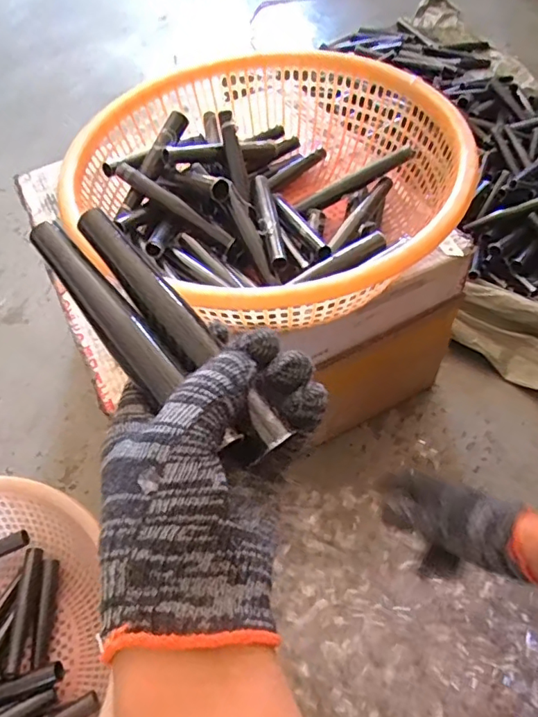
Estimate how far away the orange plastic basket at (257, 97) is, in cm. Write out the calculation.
Opposite edges: (56, 185), (477, 185)
Real size ~ 46.6 cm
Size in the image = 477 - 56 = 421 px
Focal length ~ 530 px
Distance = focal length * real size / size in the image = 530 * 46.6 / 421 = 58.7 cm
